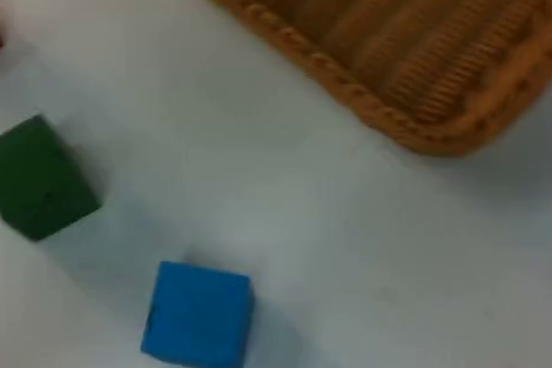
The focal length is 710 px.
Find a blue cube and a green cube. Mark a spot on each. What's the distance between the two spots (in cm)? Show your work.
Blue cube: pixel (200, 312), depth ≈ 36.6 cm
Green cube: pixel (41, 194), depth ≈ 39.4 cm
Difference across the image ≈ 10.7 cm
Depth difference = 39.4 - 36.6 = 2.8 cm
Total distance = √(difference across the image² + depth difference²) = √(10.7² + 2.8²) = 11.1 cm
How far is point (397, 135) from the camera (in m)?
0.375
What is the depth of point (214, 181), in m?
0.437
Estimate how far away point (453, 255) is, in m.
0.411
